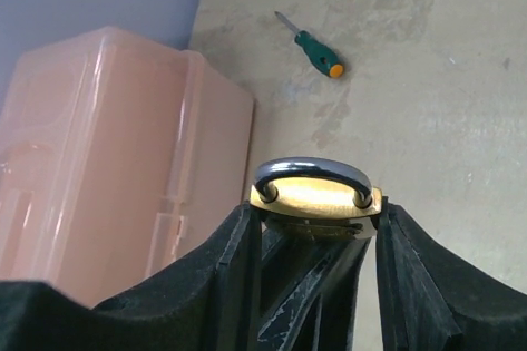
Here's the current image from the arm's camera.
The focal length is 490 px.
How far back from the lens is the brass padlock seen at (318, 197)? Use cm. The brass padlock seen at (318, 197) has a depth from the camera of 13.8 cm.
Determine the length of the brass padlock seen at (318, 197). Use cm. The object referred to as the brass padlock seen at (318, 197) is roughly 3.8 cm long.
